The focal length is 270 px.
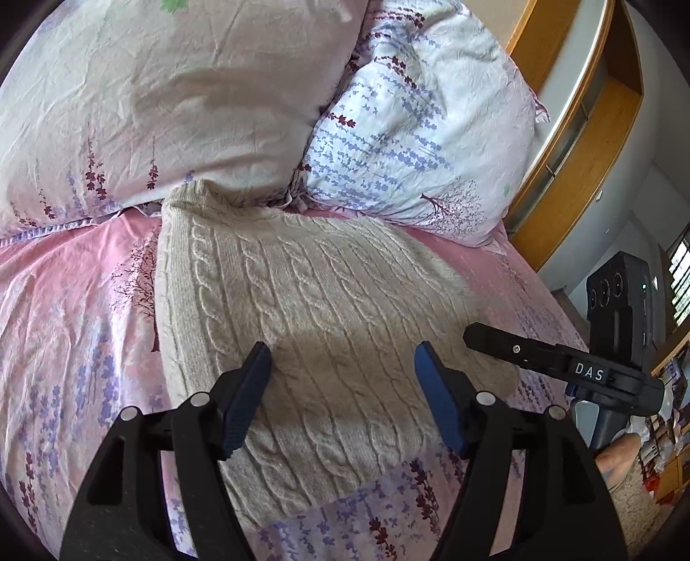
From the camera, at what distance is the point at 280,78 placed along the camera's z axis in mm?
178

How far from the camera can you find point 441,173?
299 mm

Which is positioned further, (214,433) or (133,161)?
(133,161)

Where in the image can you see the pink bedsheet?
[64, 327]

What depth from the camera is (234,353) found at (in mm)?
110

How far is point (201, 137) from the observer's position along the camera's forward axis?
0.559 feet

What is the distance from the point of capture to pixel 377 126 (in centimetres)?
24.2

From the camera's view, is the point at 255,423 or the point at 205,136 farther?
the point at 205,136

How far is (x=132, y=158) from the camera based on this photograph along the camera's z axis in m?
0.143

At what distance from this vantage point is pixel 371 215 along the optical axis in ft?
1.101

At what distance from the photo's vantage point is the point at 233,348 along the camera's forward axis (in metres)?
0.111

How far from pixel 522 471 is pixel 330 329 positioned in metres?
0.237

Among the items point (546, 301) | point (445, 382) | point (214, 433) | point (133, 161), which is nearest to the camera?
point (214, 433)

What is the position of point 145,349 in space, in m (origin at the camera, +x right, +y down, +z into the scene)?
(-0.124, 0.043, 0.129)

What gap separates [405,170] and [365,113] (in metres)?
0.084

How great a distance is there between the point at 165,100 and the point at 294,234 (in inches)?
6.01

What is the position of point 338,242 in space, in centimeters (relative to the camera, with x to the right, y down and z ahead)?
(-0.4, -3.1, 20.6)

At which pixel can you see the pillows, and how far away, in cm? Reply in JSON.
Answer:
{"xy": [181, 99], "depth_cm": 13.6}

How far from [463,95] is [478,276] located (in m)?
0.272
